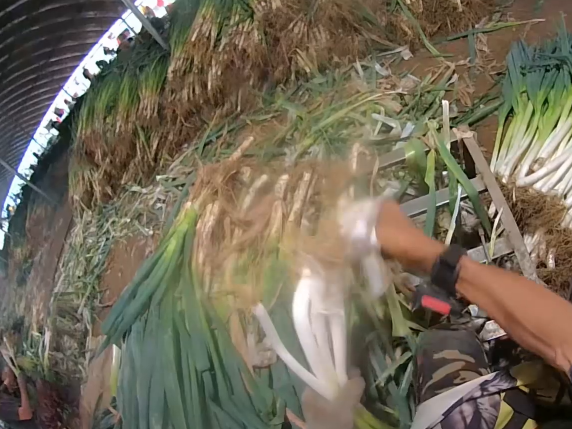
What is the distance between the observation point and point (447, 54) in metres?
1.20

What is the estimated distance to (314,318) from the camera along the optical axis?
361mm

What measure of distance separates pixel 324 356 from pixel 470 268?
210 mm

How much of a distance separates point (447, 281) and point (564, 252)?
44.0cm

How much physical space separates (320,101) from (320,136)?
0.32 m

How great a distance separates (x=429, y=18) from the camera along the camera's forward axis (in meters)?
1.26

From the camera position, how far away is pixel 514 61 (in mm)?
869

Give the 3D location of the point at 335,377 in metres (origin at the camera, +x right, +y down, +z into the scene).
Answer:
(0.055, 0.208, 0.352)

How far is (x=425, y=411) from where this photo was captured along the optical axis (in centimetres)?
34.8

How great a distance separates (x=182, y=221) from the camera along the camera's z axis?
0.76m

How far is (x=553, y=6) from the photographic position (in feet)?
3.03

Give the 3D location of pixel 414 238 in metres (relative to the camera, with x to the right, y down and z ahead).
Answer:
(0.156, 0.030, 0.351)

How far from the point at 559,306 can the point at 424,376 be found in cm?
22.8

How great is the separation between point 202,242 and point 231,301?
169 millimetres

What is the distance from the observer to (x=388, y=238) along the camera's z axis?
36.9 cm

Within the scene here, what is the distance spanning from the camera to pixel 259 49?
160.9cm

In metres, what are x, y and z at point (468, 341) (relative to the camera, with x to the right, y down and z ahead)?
(0.244, 0.180, 0.345)

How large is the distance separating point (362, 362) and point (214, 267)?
0.40 metres
